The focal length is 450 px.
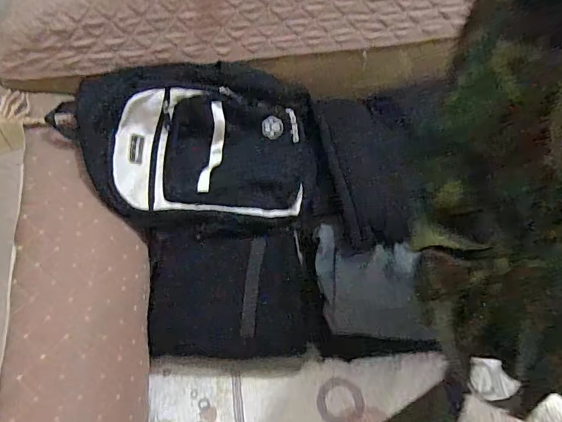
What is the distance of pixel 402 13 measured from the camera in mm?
895

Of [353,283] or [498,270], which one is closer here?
[498,270]

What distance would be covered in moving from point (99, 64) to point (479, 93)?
67.6 cm

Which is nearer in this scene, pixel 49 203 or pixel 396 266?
pixel 49 203

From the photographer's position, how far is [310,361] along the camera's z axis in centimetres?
84.8

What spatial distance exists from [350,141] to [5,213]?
0.65 metres

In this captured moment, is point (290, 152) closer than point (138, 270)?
No

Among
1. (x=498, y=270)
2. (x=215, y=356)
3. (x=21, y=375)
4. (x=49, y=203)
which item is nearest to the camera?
(x=498, y=270)

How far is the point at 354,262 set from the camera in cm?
88.4

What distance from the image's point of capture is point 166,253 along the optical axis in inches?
33.39

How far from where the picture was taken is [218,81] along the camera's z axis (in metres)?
0.87

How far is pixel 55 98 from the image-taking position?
86.1cm

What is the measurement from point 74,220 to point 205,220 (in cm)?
23.4

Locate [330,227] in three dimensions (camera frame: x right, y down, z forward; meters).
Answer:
(0.093, 0.032, 0.883)

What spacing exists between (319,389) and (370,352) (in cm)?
11.8

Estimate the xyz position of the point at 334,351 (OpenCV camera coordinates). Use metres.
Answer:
(0.098, 0.263, 0.857)

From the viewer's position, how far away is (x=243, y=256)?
853mm

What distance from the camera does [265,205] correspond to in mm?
865

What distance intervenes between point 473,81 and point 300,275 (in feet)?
1.60

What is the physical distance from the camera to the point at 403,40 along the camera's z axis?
927 mm

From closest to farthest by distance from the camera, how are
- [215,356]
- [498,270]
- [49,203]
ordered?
[498,270], [49,203], [215,356]

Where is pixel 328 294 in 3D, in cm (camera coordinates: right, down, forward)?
(8.8, 15.9, 87.2)

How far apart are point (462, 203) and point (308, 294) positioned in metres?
0.40
